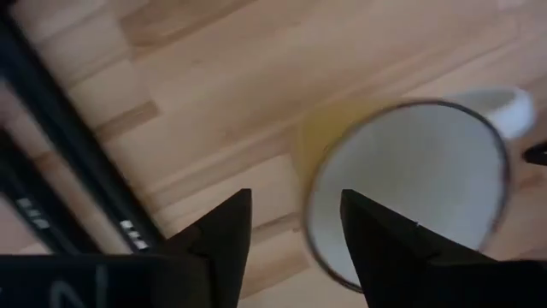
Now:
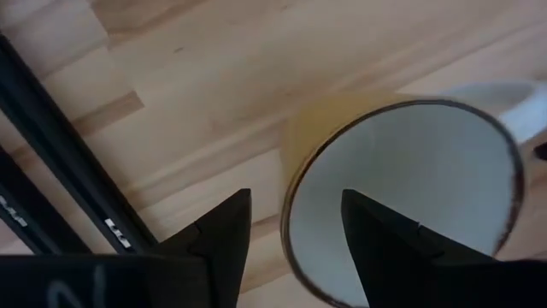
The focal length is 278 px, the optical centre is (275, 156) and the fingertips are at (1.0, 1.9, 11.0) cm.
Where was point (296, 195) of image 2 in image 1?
[311, 194]
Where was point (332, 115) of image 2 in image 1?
[337, 120]
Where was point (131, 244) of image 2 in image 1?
[148, 245]
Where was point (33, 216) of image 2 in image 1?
[53, 218]
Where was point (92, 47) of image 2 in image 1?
[115, 60]
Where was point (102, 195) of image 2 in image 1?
[118, 198]
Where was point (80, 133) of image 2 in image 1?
[101, 139]
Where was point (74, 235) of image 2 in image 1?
[88, 237]
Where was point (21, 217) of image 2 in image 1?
[45, 219]
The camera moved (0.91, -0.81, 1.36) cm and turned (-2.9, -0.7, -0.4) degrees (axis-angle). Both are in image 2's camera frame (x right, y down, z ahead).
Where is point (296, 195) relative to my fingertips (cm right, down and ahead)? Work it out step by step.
Match in image 1: (311, 194)
Lens distortion: small
Corrected for the turn = (311, 194) rotated by (2.9, 0.7, 0.4) degrees = (314, 180)
Disparity in x = 314 − 296 = 18 px
Pixels from centre = 314 − 275 = 39 px
Depth = (focal length × move right − pixels from centre × move ahead) / disparity = (278 × 0.91 − 39 × 1.36) / 18 = (252.98 − 53.04) / 18 = 199.94 / 18 = 11.1 cm
Right of the camera = (x − centre x) × depth / focal length = (296 − 275) × 11.1 / 278 = 0.8 cm
Down from the camera = (y − centre y) × depth / focal length = (195 − 156) × 11.1 / 278 = 1.6 cm
From the fingertips = (right, down, depth) − fingertips = (0.8, 1.6, 11.1) − (1.0, 1.9, 11.0) = (-0.2, -0.3, 0.1) cm
Is that point where the fingertips would close? yes
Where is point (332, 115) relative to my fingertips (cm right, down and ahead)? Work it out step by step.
Match in image 1: (337, 120)
Lens distortion: small
Corrected for the turn = (337, 120) rotated by (2.9, 0.7, 0.4) degrees = (341, 106)
Disparity in x = 341 − 332 = 9 px, too small to triangulate
Depth by eye ≈ 19.4 cm
Right of the camera = (x − centre x) × depth / focal length = (332 − 275) × 19.4 / 278 = 4.0 cm
Down from the camera = (y − centre y) × depth / focal length = (115 − 156) × 19.4 / 278 = -2.9 cm
From the fingertips = (right, down, depth) − fingertips = (4.0, -2.9, 19.4) − (1.0, 1.9, 11.0) = (3.0, -4.8, 8.4) cm
Is that point where the fingertips would close? no
